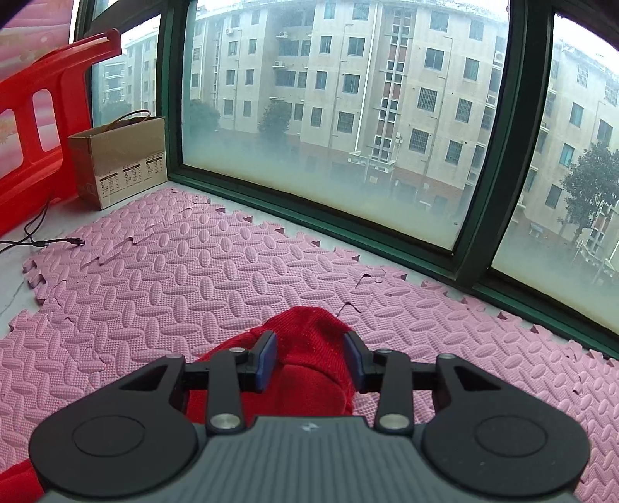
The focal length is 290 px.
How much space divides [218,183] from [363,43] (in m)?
0.343

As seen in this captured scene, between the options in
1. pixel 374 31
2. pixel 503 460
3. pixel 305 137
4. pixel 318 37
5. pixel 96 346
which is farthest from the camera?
pixel 305 137

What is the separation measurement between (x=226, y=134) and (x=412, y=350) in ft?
1.539

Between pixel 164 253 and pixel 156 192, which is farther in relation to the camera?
pixel 156 192

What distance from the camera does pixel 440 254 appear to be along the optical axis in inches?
13.91

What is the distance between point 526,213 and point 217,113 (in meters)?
0.528

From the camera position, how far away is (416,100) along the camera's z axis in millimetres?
299

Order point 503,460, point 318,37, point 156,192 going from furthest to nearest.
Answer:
point 156,192 > point 318,37 > point 503,460

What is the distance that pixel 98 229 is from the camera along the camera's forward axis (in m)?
0.348

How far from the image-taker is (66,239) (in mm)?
296

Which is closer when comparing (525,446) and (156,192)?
(525,446)

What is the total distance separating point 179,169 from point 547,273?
0.698m

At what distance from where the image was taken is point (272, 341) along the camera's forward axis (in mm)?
116

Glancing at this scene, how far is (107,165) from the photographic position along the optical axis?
397 millimetres

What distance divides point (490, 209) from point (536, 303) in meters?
0.144

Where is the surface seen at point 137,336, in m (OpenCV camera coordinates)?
(-0.148, 0.059, 0.212)

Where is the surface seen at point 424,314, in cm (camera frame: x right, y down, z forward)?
(11.5, 4.7, 27.0)

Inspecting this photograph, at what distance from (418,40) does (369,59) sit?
0.072 m

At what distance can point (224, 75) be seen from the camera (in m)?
0.414

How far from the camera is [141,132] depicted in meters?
0.435

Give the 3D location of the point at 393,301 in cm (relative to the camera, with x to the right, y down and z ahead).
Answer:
(8.6, 3.4, 28.4)

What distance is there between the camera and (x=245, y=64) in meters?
0.384

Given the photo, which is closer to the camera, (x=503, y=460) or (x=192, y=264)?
(x=503, y=460)
